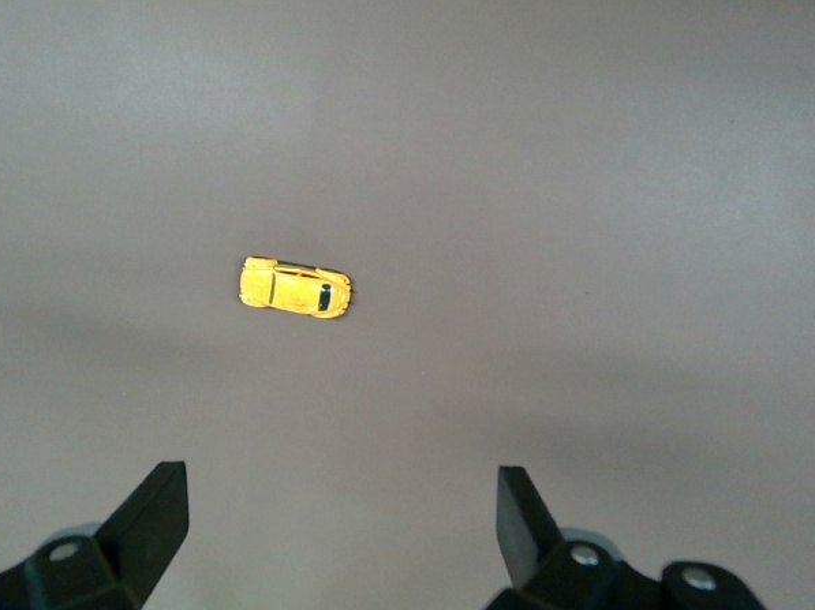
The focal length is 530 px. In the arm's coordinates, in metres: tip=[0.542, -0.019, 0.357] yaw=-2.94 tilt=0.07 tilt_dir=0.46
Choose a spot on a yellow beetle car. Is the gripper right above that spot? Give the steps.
Yellow beetle car: at (273, 283)
Where the gripper would land: (393, 296)
Error right in the image ≈ -0.110 m
Error up in the image ≈ 0.017 m
Image right, in the arm's axes = (cos(yaw), sin(yaw)) = (cos(-2.94), sin(-2.94)) = (-0.980, -0.200)
Image up, in the arm's axes = (-sin(yaw), cos(yaw)) = (0.200, -0.980)
Move = error right × image right + error up × image up = -0.110 × (-0.980, -0.200) + 0.017 × (0.200, -0.980) = (0.111, 0.005) m
Target = tip + move = (0.542, -0.019) + (0.111, 0.005) = (0.653, -0.014) m
Distance to move = √(0.111² + 0.005²) = 0.111 m
Lined up (within 0.02 m)? 0.111 ≥ 0.02, so no
